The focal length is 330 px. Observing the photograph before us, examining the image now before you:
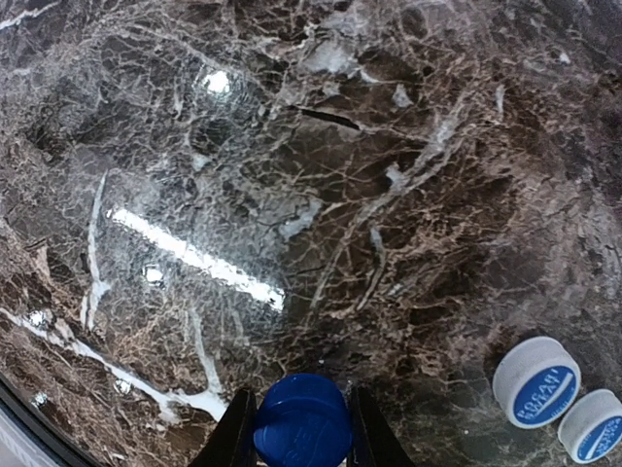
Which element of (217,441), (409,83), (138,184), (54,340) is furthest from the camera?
(54,340)

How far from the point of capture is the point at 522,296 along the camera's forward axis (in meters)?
0.090

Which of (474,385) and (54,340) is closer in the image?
(474,385)

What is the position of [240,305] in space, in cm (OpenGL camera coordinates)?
(-2.0, -2.4, -10.8)

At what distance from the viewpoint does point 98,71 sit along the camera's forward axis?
4.05 inches

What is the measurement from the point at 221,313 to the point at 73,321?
0.082 metres

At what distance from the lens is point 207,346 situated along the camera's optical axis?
0.113 metres

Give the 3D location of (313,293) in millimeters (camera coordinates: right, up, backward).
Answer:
(4, -18, -102)

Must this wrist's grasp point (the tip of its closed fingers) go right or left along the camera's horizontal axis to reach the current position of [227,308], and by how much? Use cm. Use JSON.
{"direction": "left", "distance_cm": 2.5}

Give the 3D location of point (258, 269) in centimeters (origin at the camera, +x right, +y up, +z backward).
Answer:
(-1.4, -1.1, -10.4)

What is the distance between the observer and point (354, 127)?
9.1 cm

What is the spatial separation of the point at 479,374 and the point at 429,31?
0.112 meters

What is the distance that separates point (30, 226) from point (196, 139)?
4.04 inches

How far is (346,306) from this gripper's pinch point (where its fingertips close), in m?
0.033

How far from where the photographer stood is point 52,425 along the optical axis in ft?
0.504

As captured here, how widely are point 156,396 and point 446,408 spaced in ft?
0.387

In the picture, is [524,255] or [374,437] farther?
[524,255]

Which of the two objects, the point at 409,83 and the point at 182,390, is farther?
the point at 182,390

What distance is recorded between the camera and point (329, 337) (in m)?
0.104

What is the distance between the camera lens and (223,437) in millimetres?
65

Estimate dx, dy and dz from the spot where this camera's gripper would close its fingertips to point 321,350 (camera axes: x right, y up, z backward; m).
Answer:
(0.006, 0.013, -0.012)

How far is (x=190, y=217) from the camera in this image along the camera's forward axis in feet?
0.346

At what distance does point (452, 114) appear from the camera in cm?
8.5

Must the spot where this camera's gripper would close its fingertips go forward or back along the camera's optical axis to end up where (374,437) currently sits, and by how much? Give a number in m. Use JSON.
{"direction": "back", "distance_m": 0.027}

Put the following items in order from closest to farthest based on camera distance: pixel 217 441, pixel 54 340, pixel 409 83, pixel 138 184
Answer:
1. pixel 217 441
2. pixel 409 83
3. pixel 138 184
4. pixel 54 340

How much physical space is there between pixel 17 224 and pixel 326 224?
0.154m
